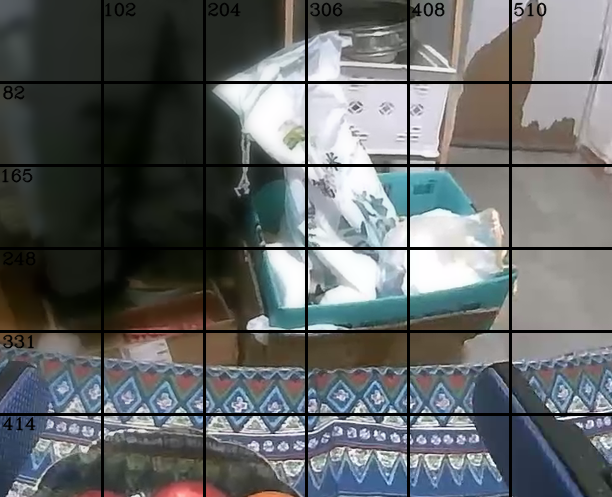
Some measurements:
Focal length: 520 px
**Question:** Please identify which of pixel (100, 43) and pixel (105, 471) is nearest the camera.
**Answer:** Going with pixel (105, 471).

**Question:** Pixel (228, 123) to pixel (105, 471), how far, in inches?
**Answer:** About 17.3 in apart.

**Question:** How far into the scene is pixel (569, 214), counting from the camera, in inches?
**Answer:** The camera is 59.3 in from pixel (569, 214).

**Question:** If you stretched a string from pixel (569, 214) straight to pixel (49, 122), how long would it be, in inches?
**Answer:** Somewhere around 59.4 in.

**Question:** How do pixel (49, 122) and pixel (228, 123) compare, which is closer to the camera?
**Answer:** It looks like pixel (49, 122) is nearer.

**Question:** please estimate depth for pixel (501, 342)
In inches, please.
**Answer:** About 42.1 in from the camera.

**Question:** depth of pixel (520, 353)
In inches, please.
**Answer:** Approximately 41.1 in.

